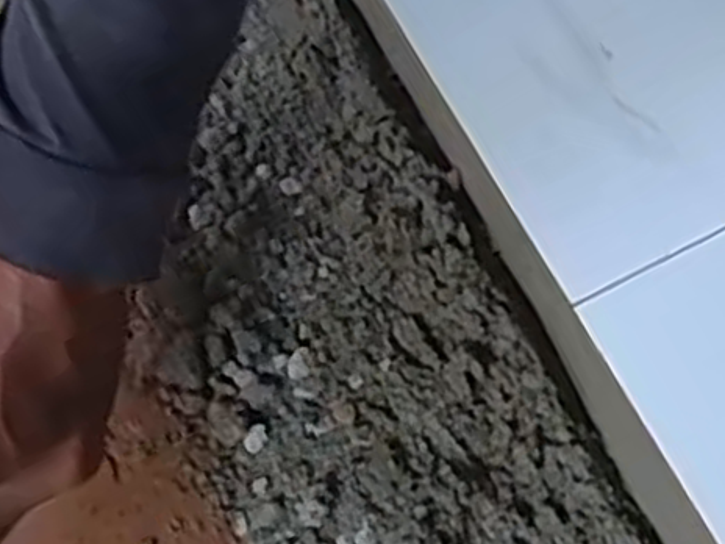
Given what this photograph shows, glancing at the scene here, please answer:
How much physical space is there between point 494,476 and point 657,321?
0.346 ft

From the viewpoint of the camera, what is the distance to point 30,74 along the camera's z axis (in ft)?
1.103

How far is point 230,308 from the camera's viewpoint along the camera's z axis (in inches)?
20.67

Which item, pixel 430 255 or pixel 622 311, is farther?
pixel 430 255

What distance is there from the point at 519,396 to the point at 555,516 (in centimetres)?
5.6

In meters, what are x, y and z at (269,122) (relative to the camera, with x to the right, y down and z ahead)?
(-0.048, -0.078, 0.561)

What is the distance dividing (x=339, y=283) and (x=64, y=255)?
19.8 centimetres

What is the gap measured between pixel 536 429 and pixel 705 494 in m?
0.088

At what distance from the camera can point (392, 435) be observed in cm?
49.8

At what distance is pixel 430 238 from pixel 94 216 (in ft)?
0.685

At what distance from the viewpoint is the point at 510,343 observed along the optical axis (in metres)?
0.503

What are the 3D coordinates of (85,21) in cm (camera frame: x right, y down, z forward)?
(-8.6, -7.8, 33.4)

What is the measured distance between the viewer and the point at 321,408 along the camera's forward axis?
1.662 feet

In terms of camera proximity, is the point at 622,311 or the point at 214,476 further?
the point at 214,476

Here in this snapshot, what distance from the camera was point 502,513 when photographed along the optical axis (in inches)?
19.11

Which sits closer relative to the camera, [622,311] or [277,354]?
[622,311]

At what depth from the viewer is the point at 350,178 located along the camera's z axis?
54.2cm

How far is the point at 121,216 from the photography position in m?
0.353

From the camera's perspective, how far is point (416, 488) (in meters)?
0.484

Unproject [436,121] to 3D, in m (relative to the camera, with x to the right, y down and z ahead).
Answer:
(0.073, -0.148, 1.047)

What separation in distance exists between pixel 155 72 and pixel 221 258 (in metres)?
0.193
